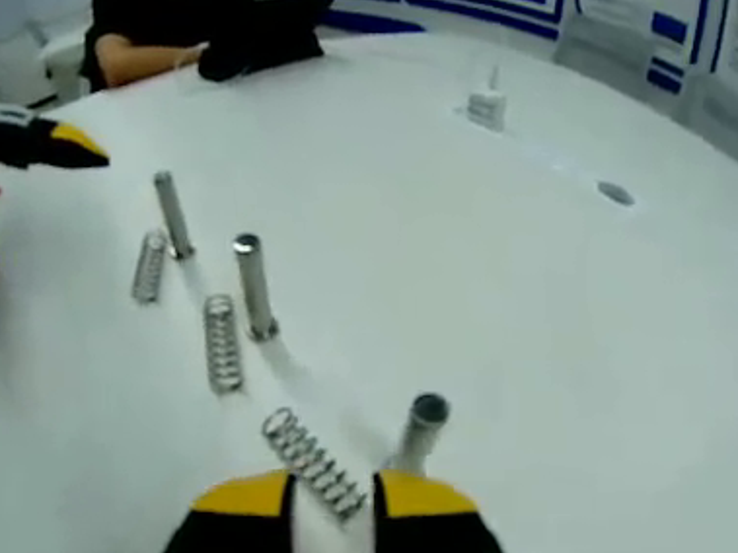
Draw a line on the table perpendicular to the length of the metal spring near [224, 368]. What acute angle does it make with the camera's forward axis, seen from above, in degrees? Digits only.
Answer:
76
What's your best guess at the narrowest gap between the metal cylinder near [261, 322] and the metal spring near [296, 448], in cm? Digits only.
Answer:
4.0
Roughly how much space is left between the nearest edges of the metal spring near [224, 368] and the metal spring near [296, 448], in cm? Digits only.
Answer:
2.1
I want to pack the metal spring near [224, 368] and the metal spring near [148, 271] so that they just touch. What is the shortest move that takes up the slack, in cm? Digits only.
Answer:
3.5
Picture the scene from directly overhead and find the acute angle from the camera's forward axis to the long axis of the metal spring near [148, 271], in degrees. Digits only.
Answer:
16
